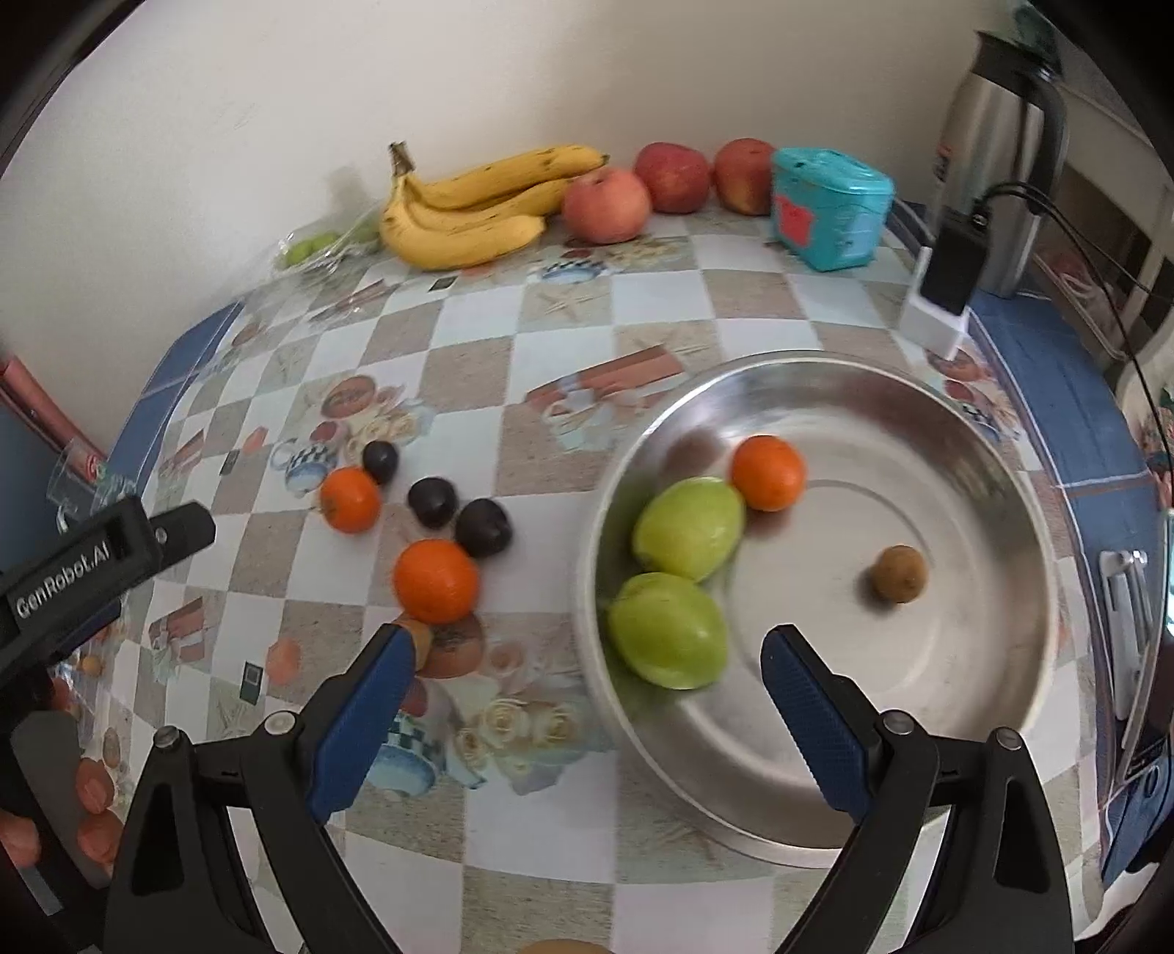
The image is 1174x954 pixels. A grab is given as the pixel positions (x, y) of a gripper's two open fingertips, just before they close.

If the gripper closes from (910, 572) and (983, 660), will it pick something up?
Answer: No

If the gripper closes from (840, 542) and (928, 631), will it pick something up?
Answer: Yes

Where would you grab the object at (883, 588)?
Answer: [[865, 537], [917, 623]]

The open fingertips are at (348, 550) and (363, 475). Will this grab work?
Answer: Yes

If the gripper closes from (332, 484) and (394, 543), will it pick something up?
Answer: Yes

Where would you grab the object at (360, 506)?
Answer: [[330, 545], [390, 474]]

